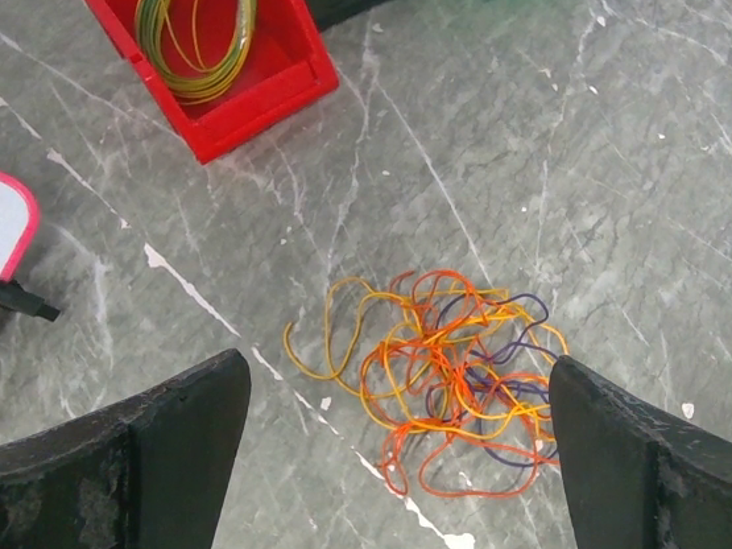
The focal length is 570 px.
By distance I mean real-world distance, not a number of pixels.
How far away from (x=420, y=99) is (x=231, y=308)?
0.221 metres

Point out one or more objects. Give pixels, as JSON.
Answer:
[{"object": "cables", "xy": [443, 378]}]

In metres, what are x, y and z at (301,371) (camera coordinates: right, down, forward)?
(-0.042, 0.065, 0.387)

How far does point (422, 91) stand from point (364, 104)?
0.159 ft

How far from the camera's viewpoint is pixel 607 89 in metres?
0.457

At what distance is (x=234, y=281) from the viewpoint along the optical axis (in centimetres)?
41.3

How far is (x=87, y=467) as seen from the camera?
80mm

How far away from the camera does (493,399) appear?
37.2cm

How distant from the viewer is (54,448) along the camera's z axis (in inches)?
3.38

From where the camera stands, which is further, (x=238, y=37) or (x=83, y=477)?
(x=238, y=37)

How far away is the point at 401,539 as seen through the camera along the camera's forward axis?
34.5 centimetres

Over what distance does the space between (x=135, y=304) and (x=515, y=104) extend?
32.5cm

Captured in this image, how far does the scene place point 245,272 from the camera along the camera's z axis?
416mm

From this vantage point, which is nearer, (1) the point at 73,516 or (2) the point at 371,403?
(1) the point at 73,516

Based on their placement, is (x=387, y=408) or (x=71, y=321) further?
(x=71, y=321)

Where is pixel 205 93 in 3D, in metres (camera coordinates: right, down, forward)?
(-0.120, -0.137, 0.448)

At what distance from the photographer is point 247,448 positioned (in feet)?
1.218

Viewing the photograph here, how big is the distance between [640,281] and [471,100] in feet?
0.639
